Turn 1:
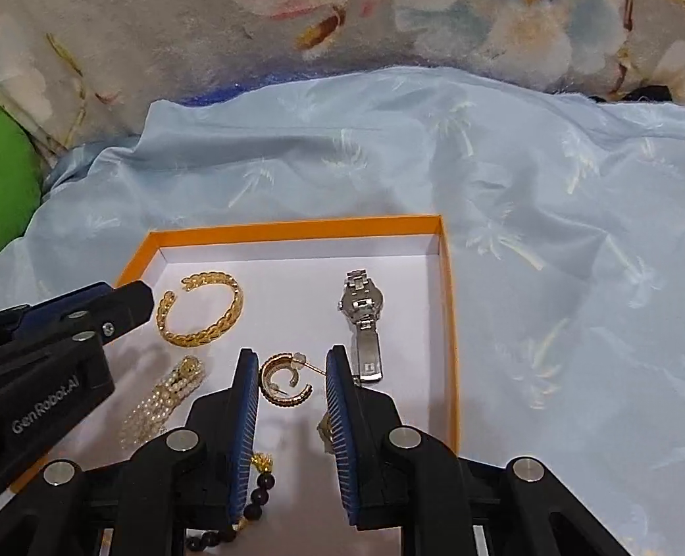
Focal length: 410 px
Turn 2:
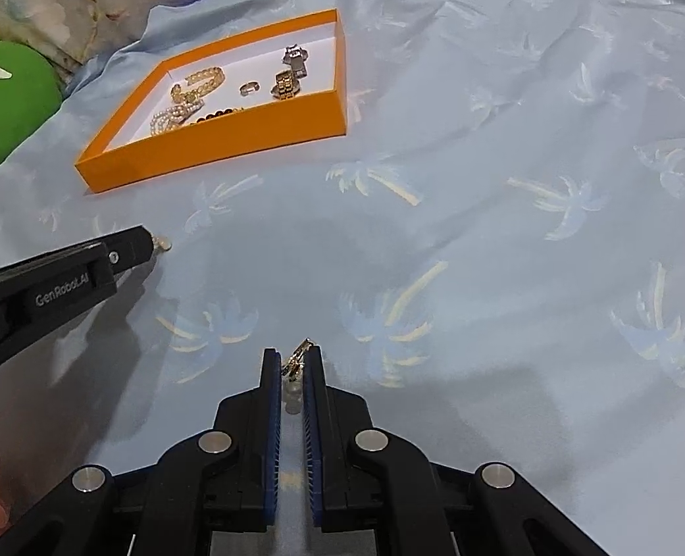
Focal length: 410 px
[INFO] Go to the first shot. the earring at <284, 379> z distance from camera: 210 millimetres.
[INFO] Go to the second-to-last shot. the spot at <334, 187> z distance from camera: 296 millimetres.
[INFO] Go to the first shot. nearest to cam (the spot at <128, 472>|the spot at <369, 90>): The spot at <128, 472>.
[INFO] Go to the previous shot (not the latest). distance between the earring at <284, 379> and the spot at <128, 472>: 149 millimetres.
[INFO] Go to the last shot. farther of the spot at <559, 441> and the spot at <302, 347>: The spot at <302, 347>.
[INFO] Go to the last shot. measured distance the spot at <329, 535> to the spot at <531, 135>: 213 millimetres.
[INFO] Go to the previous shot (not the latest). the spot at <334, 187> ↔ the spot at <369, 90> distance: 92 millimetres.
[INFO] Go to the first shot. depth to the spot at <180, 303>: 259 millimetres.
